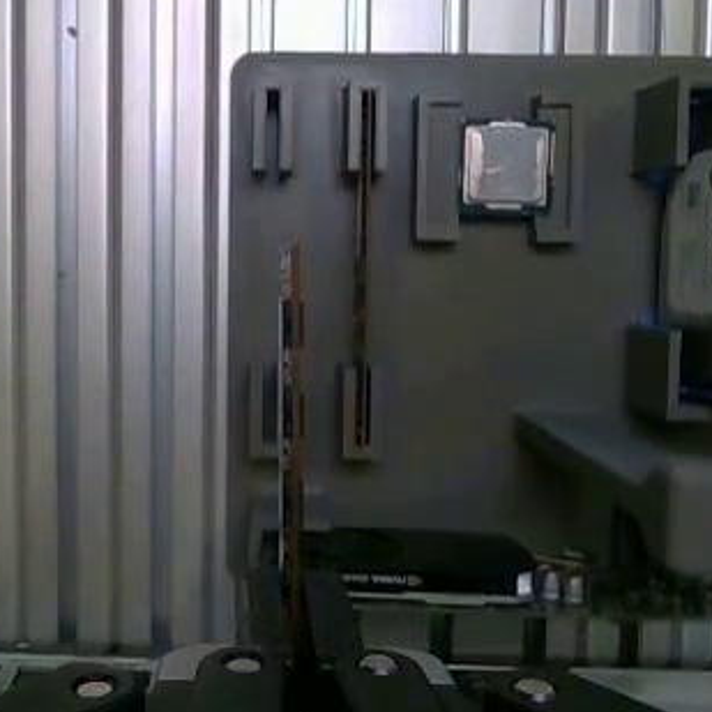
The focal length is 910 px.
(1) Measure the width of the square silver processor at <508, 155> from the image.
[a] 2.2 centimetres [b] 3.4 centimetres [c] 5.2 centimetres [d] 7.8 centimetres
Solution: [b] 3.4 centimetres
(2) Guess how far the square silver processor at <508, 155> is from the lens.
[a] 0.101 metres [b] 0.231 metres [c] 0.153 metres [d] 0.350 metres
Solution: [d] 0.350 metres
